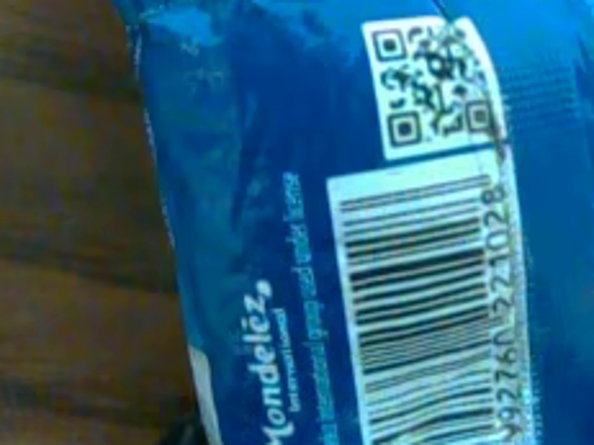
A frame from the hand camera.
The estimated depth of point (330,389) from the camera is 74 mm.
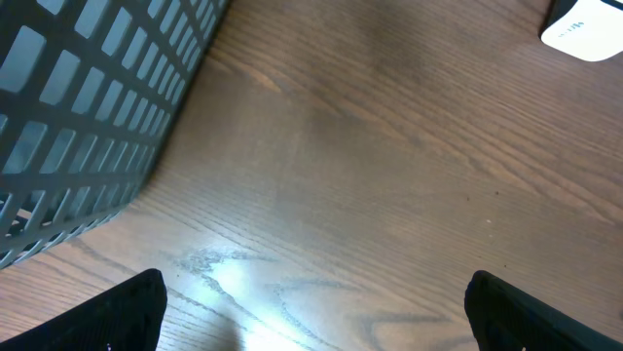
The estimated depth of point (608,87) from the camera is 404 mm.
